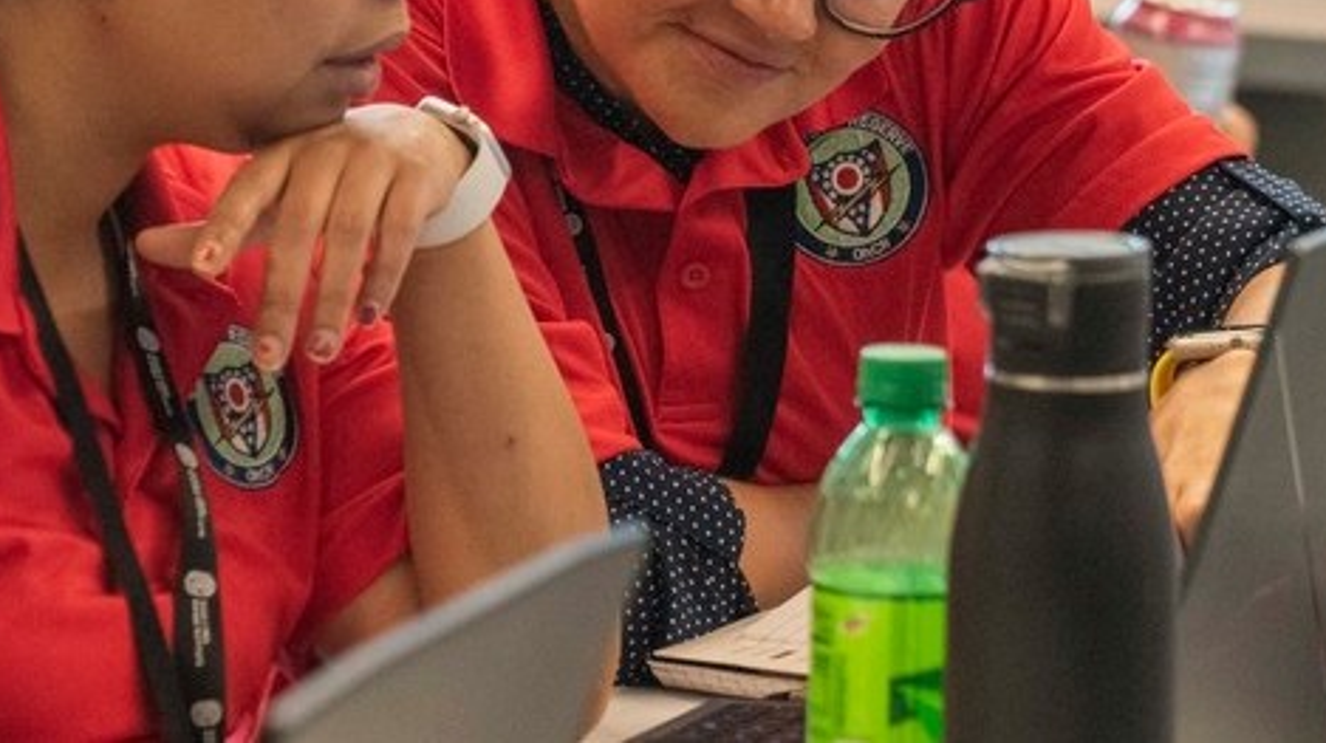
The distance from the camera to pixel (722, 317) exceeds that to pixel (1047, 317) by 0.64m.
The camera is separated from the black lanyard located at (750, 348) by 2.45m.
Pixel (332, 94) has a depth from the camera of 2.15m.
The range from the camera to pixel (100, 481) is 2.11m.
